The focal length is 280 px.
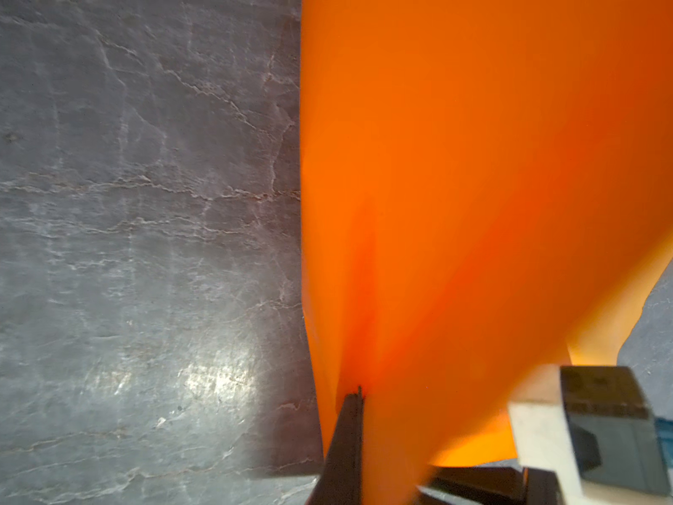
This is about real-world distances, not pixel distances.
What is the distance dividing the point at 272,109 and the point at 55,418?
0.183m

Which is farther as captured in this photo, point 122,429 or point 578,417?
point 122,429

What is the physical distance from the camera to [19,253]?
0.137 m

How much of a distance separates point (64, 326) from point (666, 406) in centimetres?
73.4

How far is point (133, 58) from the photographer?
0.139 m

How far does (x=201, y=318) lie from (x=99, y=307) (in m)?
0.046

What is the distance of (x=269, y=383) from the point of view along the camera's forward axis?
0.607ft

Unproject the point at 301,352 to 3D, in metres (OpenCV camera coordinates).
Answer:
(-0.022, 0.061, 0.189)

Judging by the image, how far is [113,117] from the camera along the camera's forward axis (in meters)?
0.140

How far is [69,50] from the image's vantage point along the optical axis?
0.432 feet

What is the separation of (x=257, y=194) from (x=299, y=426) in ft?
0.481

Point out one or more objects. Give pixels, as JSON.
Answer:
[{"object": "paper", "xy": [471, 175]}]

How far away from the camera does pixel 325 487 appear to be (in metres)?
0.060

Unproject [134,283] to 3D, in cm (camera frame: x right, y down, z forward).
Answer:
(-10.2, 1.5, 15.3)

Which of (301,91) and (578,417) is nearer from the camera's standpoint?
(578,417)

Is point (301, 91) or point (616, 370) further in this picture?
point (301, 91)

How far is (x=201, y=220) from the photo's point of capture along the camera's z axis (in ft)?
0.520

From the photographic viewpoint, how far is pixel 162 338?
0.161 meters
